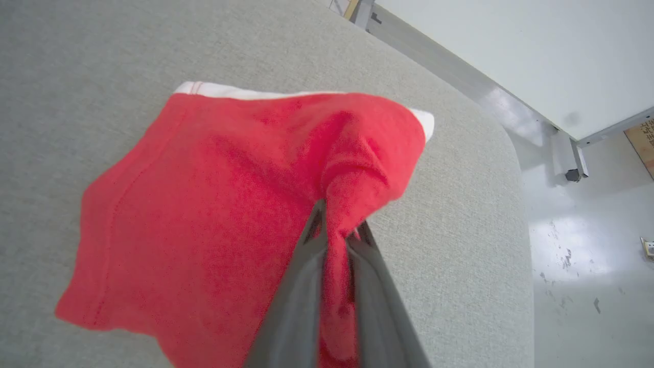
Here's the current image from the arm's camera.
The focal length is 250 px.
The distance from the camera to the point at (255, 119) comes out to 6.3 in.
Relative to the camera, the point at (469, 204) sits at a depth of 10.8 in.
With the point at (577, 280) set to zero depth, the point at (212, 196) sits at -28.3 in.
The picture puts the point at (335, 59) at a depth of 10.4 in.
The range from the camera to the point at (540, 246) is 33.7 in.
